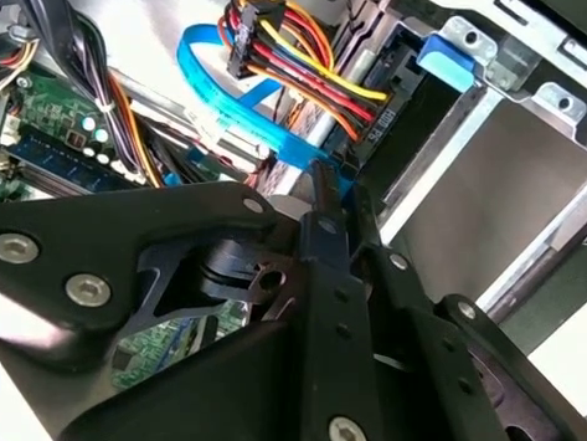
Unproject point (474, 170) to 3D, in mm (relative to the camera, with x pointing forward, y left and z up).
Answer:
(261, -96, 26)

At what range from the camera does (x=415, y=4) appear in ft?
0.496

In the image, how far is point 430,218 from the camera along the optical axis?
288 millimetres

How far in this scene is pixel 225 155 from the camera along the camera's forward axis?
0.257 metres

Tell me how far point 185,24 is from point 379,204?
0.186 meters

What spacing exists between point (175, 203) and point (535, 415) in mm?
86

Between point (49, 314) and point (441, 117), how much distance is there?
0.420 feet

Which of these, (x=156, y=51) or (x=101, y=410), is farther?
(x=156, y=51)

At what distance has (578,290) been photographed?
0.158 m

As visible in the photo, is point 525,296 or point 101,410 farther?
point 525,296

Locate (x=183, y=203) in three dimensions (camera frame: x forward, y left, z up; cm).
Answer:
(10.5, 2.3, 0.4)

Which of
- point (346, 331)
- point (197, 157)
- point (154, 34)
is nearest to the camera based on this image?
point (346, 331)

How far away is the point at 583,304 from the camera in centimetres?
16.1

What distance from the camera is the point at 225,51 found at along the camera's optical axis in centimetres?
29.3

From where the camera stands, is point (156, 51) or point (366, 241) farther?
point (156, 51)

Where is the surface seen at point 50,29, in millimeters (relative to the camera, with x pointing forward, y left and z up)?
(185, 91, 72)

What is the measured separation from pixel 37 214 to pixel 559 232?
0.488 ft

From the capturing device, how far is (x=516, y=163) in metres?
0.226

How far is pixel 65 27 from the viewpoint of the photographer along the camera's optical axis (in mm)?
188

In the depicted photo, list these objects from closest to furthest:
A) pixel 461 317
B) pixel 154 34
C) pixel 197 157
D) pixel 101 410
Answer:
pixel 101 410, pixel 461 317, pixel 197 157, pixel 154 34

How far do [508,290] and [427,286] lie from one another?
0.291 feet

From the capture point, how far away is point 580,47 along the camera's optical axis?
129mm

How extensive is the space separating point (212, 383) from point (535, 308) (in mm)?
129
